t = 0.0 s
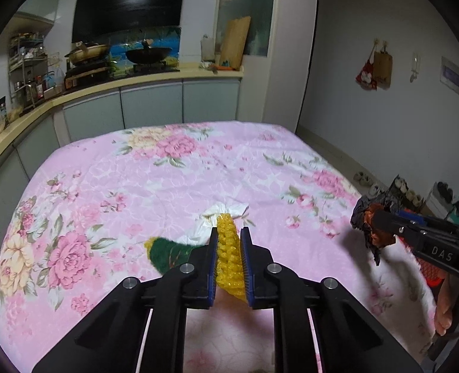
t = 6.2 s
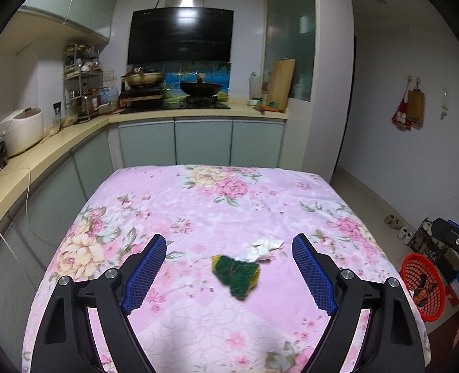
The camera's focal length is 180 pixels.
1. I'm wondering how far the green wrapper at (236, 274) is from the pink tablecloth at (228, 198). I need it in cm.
20.9 centimetres
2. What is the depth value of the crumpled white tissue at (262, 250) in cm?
26.2 centimetres
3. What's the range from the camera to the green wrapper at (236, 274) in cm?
21.4 centimetres
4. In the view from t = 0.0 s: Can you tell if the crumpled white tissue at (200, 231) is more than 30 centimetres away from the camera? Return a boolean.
false
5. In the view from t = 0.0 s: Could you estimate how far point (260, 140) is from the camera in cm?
39.4 centimetres
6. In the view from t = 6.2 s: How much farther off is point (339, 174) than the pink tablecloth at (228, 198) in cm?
184.7 centimetres
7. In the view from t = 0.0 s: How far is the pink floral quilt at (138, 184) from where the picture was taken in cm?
25.0 centimetres
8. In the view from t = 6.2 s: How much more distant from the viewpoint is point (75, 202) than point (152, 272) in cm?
47.7 centimetres
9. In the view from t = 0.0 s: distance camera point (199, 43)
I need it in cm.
119.4 centimetres
